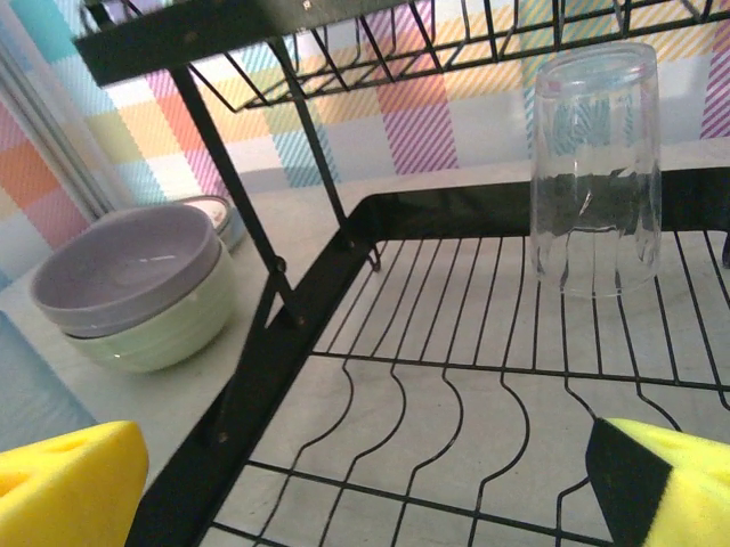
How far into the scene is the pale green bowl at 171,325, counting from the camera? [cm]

The distance from the camera to the pale green bowl at 171,325 is 35.2 cm.

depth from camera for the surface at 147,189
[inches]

From where the picture was taken, the surface at 147,189 is about 31.7 in away.

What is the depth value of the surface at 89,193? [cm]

The range from the camera to the surface at 89,193 is 83.6 cm.

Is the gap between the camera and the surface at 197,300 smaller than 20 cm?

No

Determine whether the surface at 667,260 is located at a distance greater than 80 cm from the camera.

No

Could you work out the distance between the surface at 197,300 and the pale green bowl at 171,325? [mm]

The surface at 197,300 and the pale green bowl at 171,325 are 28 mm apart.

